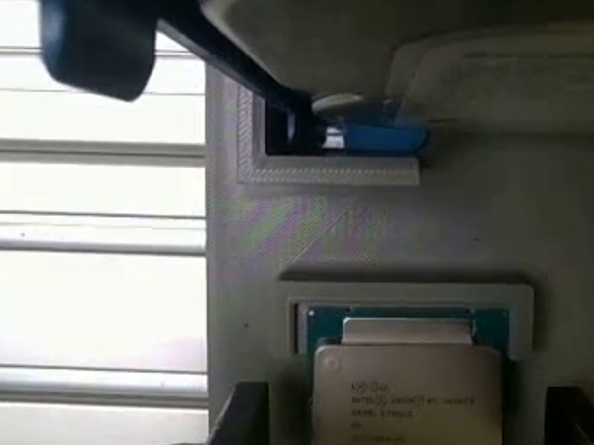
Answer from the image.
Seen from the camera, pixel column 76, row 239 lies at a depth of 7 inches.
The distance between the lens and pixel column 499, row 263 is 6 inches.
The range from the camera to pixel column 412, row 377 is 6 inches.
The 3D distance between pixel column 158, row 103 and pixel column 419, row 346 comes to 3 inches.
